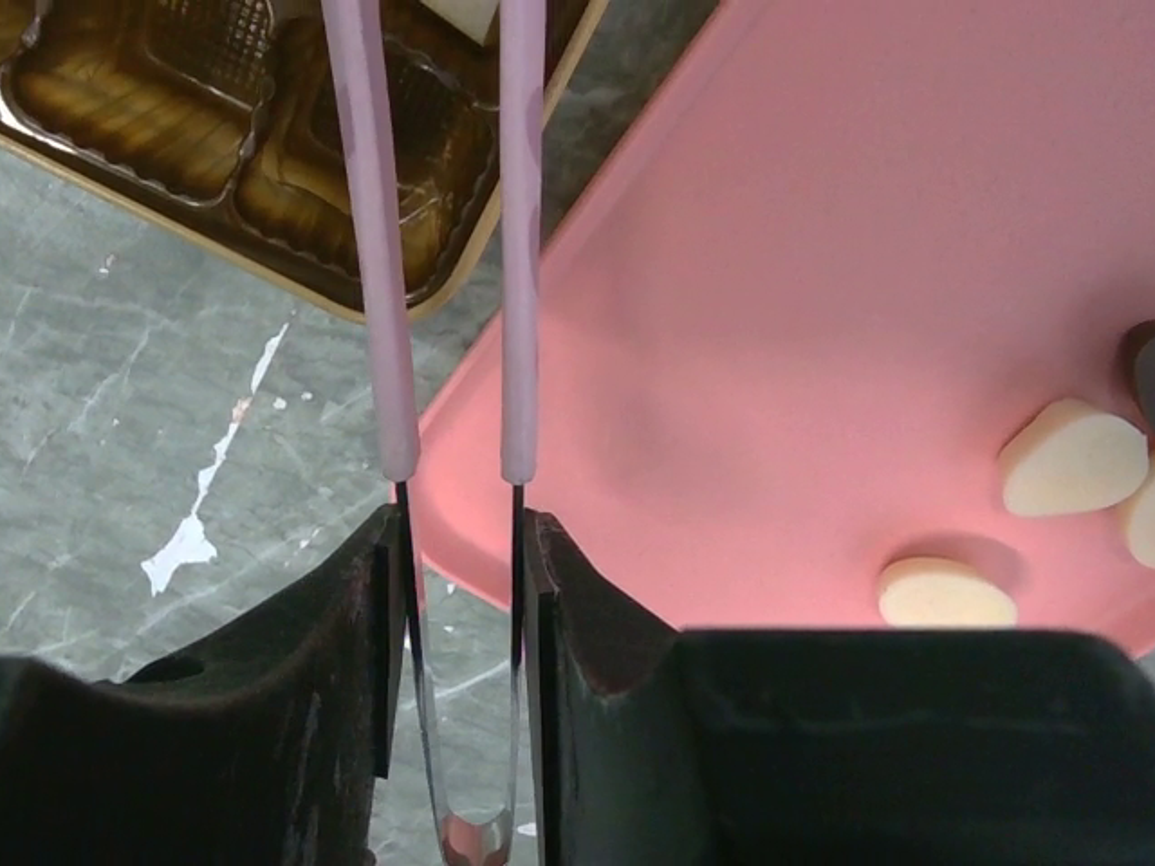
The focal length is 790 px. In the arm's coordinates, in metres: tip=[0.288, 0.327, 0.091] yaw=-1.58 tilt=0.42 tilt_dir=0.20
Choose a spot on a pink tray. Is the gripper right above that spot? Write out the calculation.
Pink tray: at (923, 184)
Going straight down, the gripper lands at: (504, 376)
Gap right in the image ≈ 0.101 m
Gap up in the image ≈ 0.053 m
Image right, in the arm's axes = (cos(yaw), sin(yaw)) = (cos(-1.58), sin(-1.58)) = (-0.009, -1.000)
Image up, in the arm's axes = (-sin(yaw), cos(yaw)) = (1.000, -0.009)
Move = gap right × image right + gap up × image up = 0.101 × (-0.009, -1.000) + 0.053 × (1.000, -0.009) = (0.052, -0.101) m
Goal = tip + move = (0.288, 0.327) + (0.052, -0.101) = (0.340, 0.226) m
Distance to move = √(0.052² + (-0.101)²) = 0.114 m
Lined up (within 0.02 m)? 0.114 ≥ 0.02, so no
